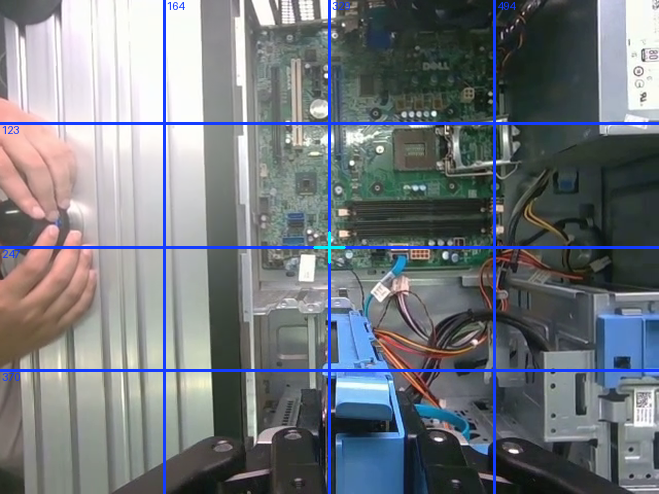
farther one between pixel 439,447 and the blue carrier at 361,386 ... the blue carrier at 361,386
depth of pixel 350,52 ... 40.5 cm
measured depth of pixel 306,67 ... 39.6 cm
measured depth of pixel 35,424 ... 43.6 cm
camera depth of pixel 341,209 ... 39.3 cm
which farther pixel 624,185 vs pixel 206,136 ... pixel 624,185
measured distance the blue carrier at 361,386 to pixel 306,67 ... 35.1 cm
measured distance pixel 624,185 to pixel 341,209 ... 26.9 cm
